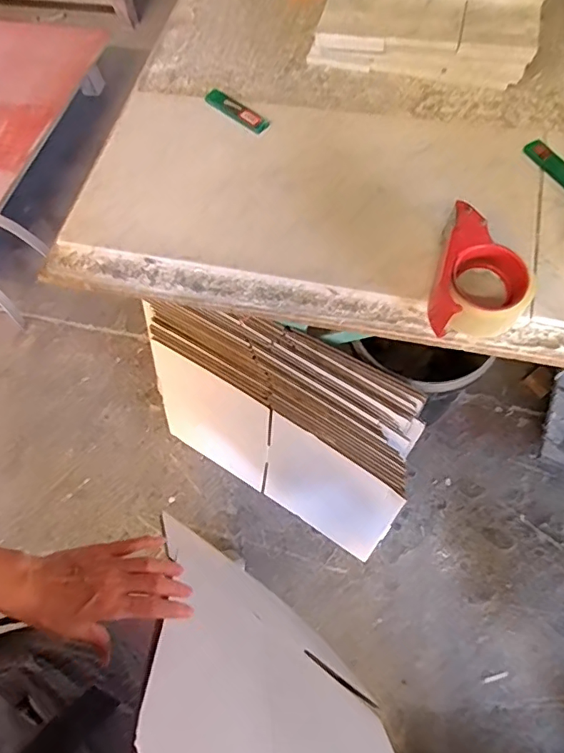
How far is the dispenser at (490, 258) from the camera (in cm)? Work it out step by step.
Edges: (464, 200), (465, 335)
Real size across the line of sight ≈ 15.0 cm
Apparent size = √((465 − 464)² + (335 − 200)²) = 135 px
Focal length ≈ 490 px
Distance from the camera = focal length × real size ÷ apparent size = 490 × 15.0 ÷ 135 = 54.4 cm
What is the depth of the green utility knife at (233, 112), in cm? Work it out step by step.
Edges: (207, 93), (266, 129)
Real size across the line of sight ≈ 10.3 cm
Apparent size = √((266 − 207)² + (129 − 93)²) = 69 px
Distance from the camera = focal length × real size ÷ apparent size = 490 × 10.3 ÷ 69 = 73.1 cm
